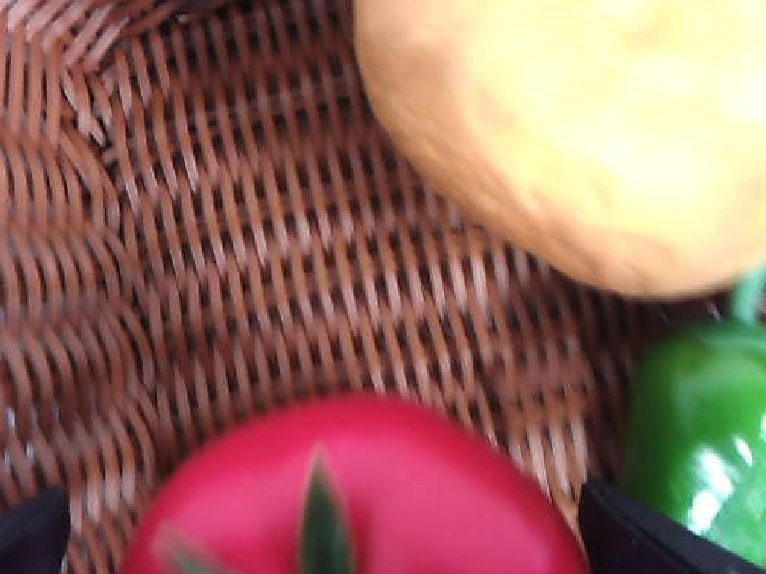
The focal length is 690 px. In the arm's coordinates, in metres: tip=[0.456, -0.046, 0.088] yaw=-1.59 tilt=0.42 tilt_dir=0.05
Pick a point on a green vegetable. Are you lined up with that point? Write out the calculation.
Green vegetable: pixel (713, 427)
Where the gripper would land: (333, 502)
Offset right in the image ≈ 0.074 m
Offset up in the image ≈ 0.012 m
Image right, in the arm's axes = (cos(yaw), sin(yaw)) = (cos(-1.59), sin(-1.59)) = (-0.019, -1.000)
Image up, in the arm's axes = (-sin(yaw), cos(yaw)) = (1.000, -0.019)
Move = offset right * image right + offset up * image up = 0.074 * (-0.019, -1.000) + 0.012 * (1.000, -0.019) = (0.011, -0.074) m
Goal = tip + move = (0.456, -0.046) + (0.011, -0.074) = (0.467, -0.120) m
Distance to move = sqrt(0.011^2 + (-0.074)^2) = 0.075 m
Lined up (within 0.02 m)? 0.075 >= 0.02, so no
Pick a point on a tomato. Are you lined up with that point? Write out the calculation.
Tomato: pixel (470, 567)
Where the gripper would land: (333, 502)
Offset right in the image ≈ 0.020 m
Offset up in the image ≈ -0.005 m
Image right, in the arm's axes = (cos(yaw), sin(yaw)) = (cos(-1.59), sin(-1.59)) = (-0.019, -1.000)
Image up, in the arm's axes = (-sin(yaw), cos(yaw)) = (1.000, -0.019)
Move = offset right * image right + offset up * image up = 0.020 * (-0.019, -1.000) + (-0.005) * (1.000, -0.019) = (-0.005, -0.020) m
Goal = tip + move = (0.456, -0.046) + (-0.005, -0.020) = (0.451, -0.066) m
Distance to move = sqrt((-0.005)^2 + (-0.020)^2) = 0.021 m
Lined up (within 0.02 m)? 0.021 >= 0.02, so no
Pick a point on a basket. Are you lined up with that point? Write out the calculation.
Basket: pixel (131, 222)
Where the gripper would land: (333, 502)
Offset right in the image ≈ -0.051 m
Offset up in the image ≈ 0.062 m
Image right, in the arm's axes = (cos(yaw), sin(yaw)) = (cos(-1.59), sin(-1.59)) = (-0.019, -1.000)
Image up, in the arm's axes = (-sin(yaw), cos(yaw)) = (1.000, -0.019)
Move = offset right * image right + offset up * image up = -0.051 * (-0.019, -1.000) + 0.062 * (1.000, -0.019) = (0.063, 0.050) m
Goal = tip + move = (0.456, -0.046) + (0.063, 0.050) = (0.519, 0.004) m
Distance to move = sqrt(0.063^2 + 0.050^2) = 0.080 m
Lined up (within 0.02 m)? 0.080 >= 0.02, so no
